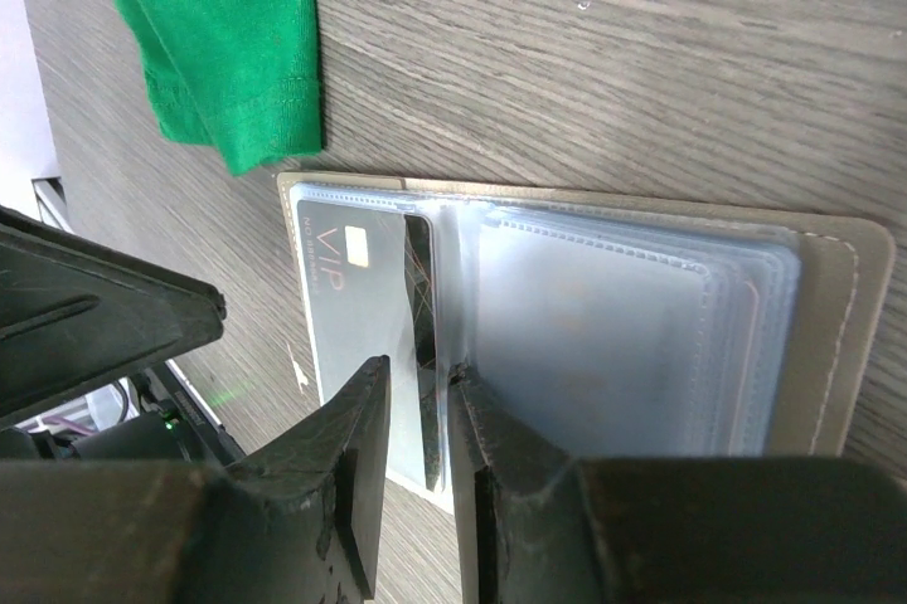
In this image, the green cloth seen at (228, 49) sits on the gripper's left.
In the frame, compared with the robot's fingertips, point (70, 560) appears lower.
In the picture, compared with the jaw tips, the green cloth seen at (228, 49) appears higher.
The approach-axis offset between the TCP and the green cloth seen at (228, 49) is 9 cm.
